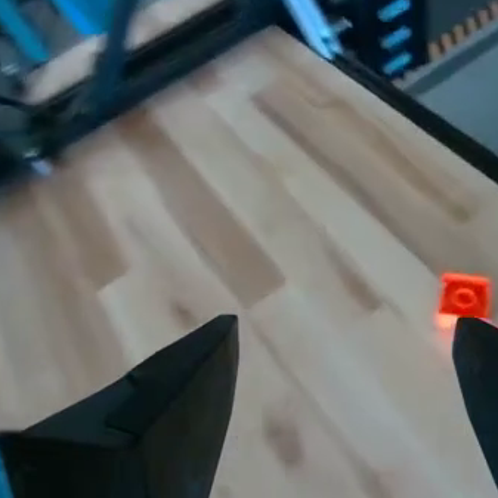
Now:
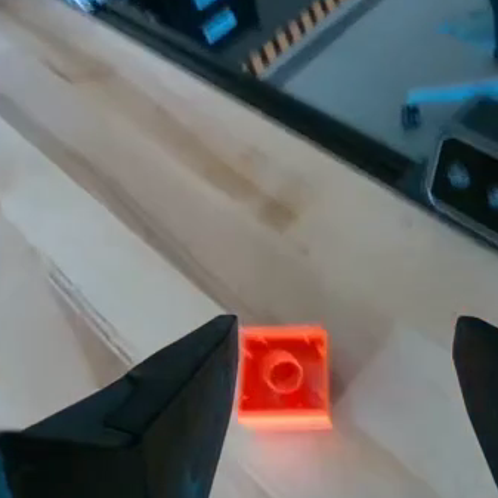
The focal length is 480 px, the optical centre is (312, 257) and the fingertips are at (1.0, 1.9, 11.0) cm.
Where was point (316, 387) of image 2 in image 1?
[482, 309]
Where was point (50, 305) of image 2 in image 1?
[318, 247]
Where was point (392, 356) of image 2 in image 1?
out of view
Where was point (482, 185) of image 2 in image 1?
out of view
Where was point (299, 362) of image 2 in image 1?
[474, 294]
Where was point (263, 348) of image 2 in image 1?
[454, 283]
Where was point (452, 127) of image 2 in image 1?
out of view
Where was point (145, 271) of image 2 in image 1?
[376, 236]
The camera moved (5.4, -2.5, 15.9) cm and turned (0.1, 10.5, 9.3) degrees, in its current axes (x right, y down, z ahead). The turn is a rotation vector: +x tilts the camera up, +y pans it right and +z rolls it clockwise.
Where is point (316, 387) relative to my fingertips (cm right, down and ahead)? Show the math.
Same point in image 1: (482, 309)
Lens distortion: small
With the camera's turn undone = (482, 309) rotated by (-0.1, -10.5, -9.3) degrees = (394, 287)
Parallax in y = 287 − 387 = -100 px
Pixels from centre = 287 − 257 = 30 px
Depth = (focal length × move down − pixels from centre × move ahead) / parallax = (480 × (-2.5) − 30 × 15.9) / (-100) = (-1200 − 477) / (-100) = -1677 / (-100) = 16.8 cm
Right of the camera = (x − centre x) × depth / focal length = (316 − 312) × 16.8 / 480 = 0.1 cm
Down from the camera = (y − centre y) × depth / focal length = (387 − 257) × 16.8 / 480 = 4.5 cm
From the fingertips = (right, down, depth) − fingertips = (0.1, 4.5, 16.8) − (1.0, 1.9, 11.0) = (-0.9, 2.6, 5.8) cm
Between the fingers? no
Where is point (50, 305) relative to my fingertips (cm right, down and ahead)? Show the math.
Same point in image 1: (318, 247)
Lens distortion: small
With the camera's turn undone = (318, 247) rotated by (-0.1, -10.5, -9.3) degrees = (228, 254)
Parallax in x = 228 − 50 = 178 px
Pixels from centre = 228 − 312 = -84 px
Depth = (focal length × move right − pixels from centre × move ahead) / parallax = (480 × 5.4 − (-84) × 15.9) / 178 = (2592 − (-1335.6)) / 178 = 3927.6 / 178 = 22.1 cm
Right of the camera = (x − centre x) × depth / focal length = (50 − 312) × 22.1 / 480 = -12.1 cm
Down from the camera = (y − centre y) × depth / focal length = (305 − 257) × 22.1 / 480 = 2.2 cm
From the fingertips = (right, down, depth) − fingertips = (-12.1, 2.2, 22.1) − (1.0, 1.9, 11.0) = (-13.1, 0.3, 11.1) cm
Between the fingers? no
